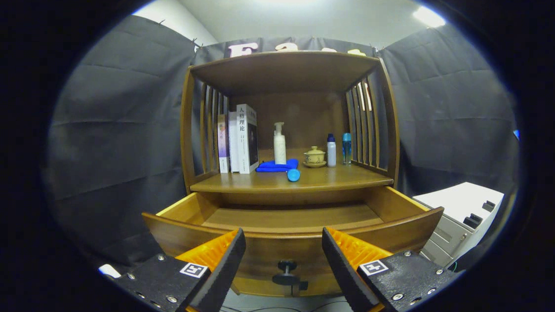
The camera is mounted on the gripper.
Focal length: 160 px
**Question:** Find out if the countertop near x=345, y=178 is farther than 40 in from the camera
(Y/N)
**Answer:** N

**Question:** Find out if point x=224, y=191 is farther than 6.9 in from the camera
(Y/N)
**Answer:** Y

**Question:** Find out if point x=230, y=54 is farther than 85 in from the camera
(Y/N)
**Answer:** N

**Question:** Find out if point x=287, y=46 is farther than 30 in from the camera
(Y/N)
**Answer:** Y

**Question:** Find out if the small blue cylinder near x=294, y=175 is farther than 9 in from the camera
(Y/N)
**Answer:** Y

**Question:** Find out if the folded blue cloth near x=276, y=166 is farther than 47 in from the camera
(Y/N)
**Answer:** N

